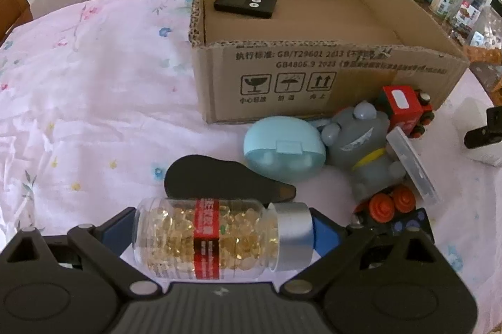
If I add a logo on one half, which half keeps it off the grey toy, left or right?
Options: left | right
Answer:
left
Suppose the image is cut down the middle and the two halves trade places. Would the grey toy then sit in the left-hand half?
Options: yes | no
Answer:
yes
